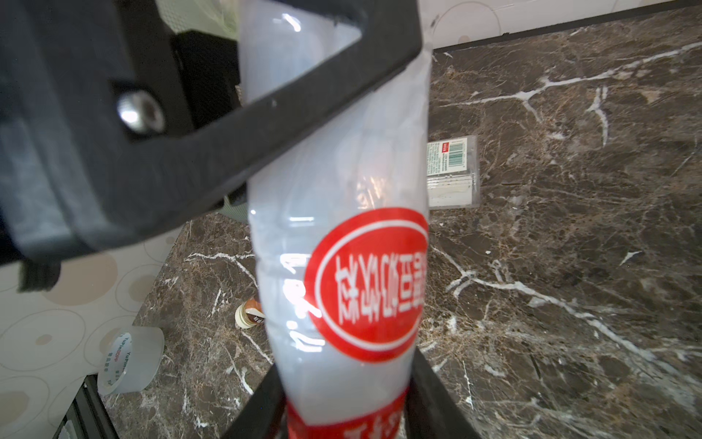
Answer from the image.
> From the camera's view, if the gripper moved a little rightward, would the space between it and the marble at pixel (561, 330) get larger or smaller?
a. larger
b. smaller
b.
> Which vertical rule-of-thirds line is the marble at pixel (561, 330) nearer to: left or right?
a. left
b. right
b.
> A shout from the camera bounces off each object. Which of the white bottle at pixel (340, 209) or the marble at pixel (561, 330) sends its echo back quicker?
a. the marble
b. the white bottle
b.
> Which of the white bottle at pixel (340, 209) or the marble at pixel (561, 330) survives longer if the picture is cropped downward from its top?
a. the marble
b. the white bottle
a.
